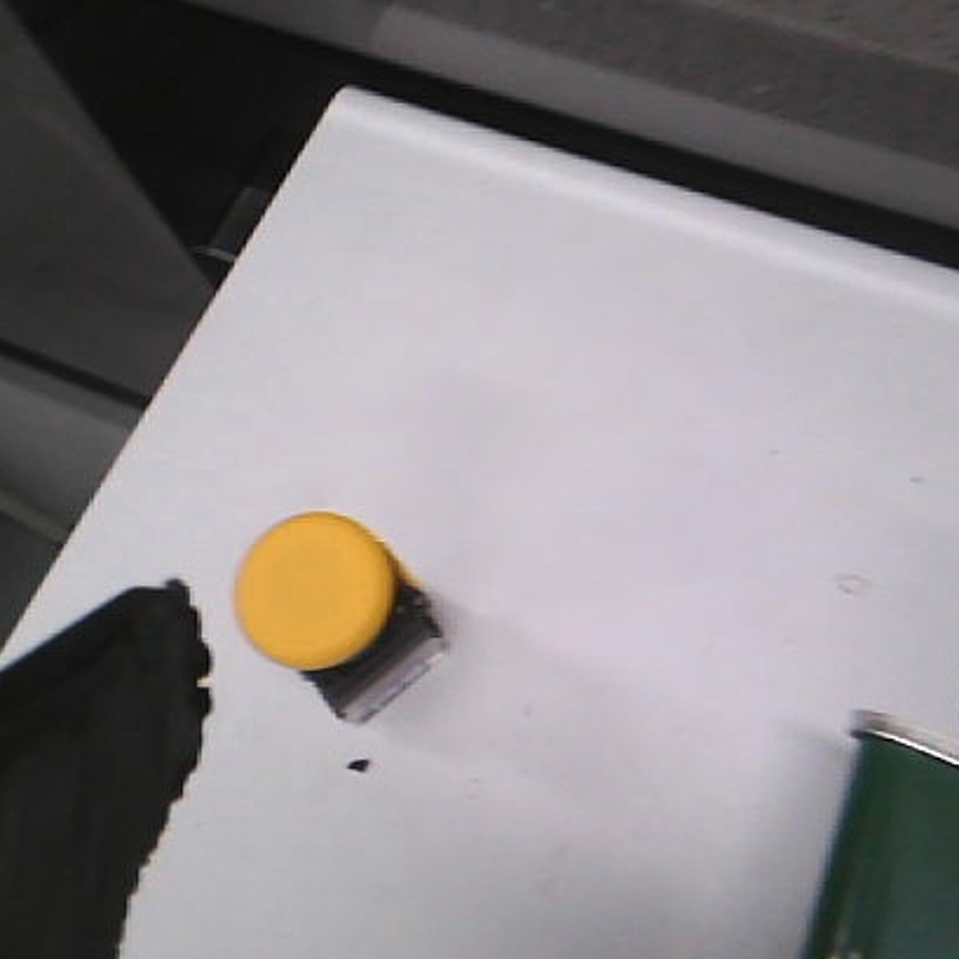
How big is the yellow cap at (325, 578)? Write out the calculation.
Actual size ≈ 3.5 cm
Edge pixels: (257, 647), (369, 536)
Apparent size = sqrt((369 - 257)^2 + (647 - 536)^2) = 158 px
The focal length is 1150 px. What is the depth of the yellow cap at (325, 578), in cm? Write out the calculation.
Depth = focal length * actual size / apparent size = 1150 * 3.5 / 158 = 25.5 cm
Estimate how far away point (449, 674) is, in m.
0.337
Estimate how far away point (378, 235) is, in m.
0.405
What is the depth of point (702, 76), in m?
0.354
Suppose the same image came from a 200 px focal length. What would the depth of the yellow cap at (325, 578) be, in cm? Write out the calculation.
Depth = focal length * actual size / apparent size = 200 * 3.5 / 158 = 4.4 cm
